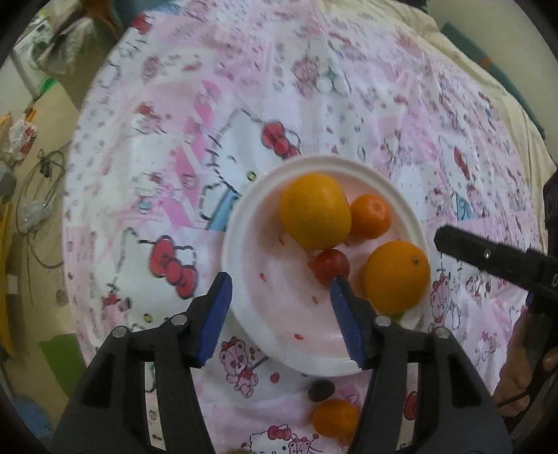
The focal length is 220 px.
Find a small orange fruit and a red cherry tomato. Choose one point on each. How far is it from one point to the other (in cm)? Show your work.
Small orange fruit: pixel (398, 268), depth ≈ 14.9 cm
Red cherry tomato: pixel (332, 264), depth ≈ 16.4 cm
Difference in the image plane ≈ 5.2 cm
Depth difference = 16.4 - 14.9 = 1.5 cm
Total distance = √(difference in the image plane² + depth difference²) = √(5.2² + 1.5²) = 5.4 cm
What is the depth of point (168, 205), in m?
0.156
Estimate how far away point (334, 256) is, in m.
0.167
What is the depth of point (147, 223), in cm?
14.4
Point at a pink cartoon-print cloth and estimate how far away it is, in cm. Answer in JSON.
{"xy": [210, 93], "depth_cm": 19.5}
